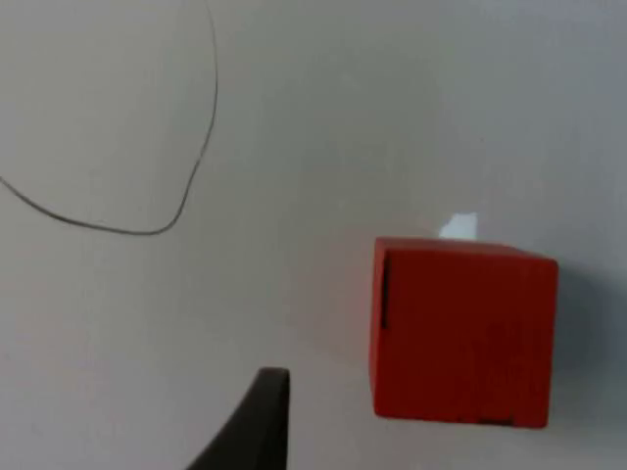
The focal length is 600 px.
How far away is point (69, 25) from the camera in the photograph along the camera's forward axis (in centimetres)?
23.4

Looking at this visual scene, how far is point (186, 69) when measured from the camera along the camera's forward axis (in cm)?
23.1

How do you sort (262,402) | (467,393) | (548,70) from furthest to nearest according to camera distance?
(548,70), (467,393), (262,402)

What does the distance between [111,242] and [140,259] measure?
14 mm

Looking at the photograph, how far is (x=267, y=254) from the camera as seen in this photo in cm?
23.0

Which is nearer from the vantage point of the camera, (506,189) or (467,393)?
(467,393)

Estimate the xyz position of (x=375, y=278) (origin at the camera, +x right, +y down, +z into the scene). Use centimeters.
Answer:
(2.2, 0.9, 20.5)

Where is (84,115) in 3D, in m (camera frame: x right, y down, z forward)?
(-0.089, -0.053, 0.234)

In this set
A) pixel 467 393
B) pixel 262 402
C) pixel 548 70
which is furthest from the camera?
pixel 548 70

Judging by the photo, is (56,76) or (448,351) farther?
(56,76)

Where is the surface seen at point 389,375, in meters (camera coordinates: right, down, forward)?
(0.022, 0.036, 0.173)

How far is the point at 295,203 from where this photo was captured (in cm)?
22.9

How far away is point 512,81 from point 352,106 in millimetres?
59

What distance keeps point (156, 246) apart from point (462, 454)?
5.58 inches

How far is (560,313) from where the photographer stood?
0.222 meters

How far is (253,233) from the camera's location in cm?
23.0

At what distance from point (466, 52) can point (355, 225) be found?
0.076 m

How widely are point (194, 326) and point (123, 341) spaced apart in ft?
0.095

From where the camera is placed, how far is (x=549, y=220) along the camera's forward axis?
22.2cm

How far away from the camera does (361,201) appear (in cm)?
22.7

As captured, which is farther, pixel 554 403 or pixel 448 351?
pixel 554 403

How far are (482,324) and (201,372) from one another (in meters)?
0.115

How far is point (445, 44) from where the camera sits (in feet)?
0.733
